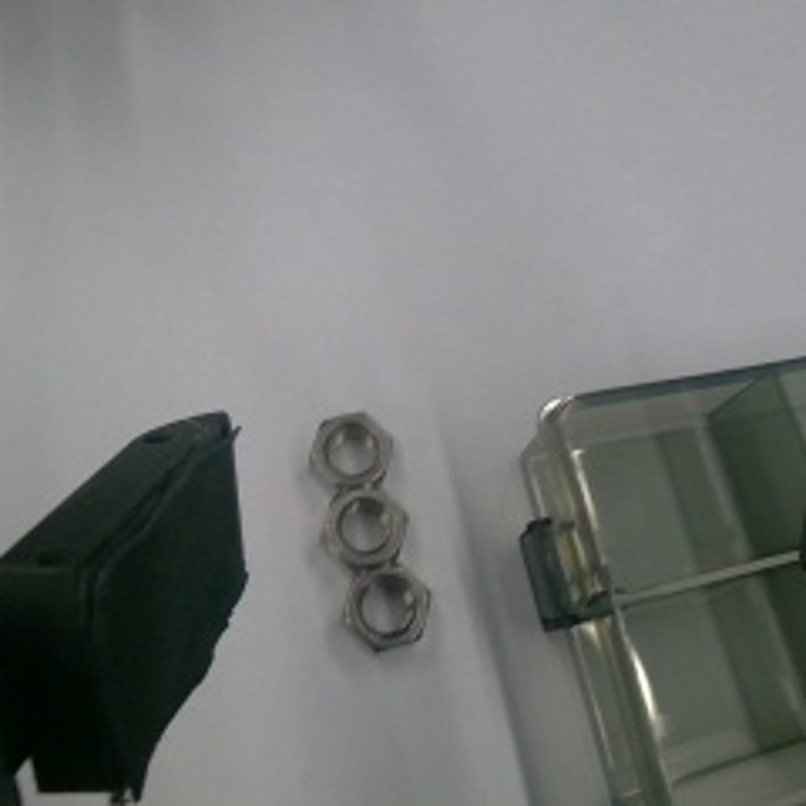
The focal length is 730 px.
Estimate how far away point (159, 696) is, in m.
0.07
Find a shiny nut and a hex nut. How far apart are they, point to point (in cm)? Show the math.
Shiny nut: pixel (350, 455), depth: about 20.3 cm
Hex nut: pixel (364, 508), depth: about 19.8 cm
Gap in the image plane: about 1.5 cm
Depth gap = 20.3 - 19.8 = 0.5 cm
Total distance = sqrt(gap in the image plane^2 + depth gap^2) = sqrt(1.5^2 + 0.5^2) = 1.6 cm
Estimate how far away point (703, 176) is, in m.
0.26
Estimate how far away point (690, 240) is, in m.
0.25
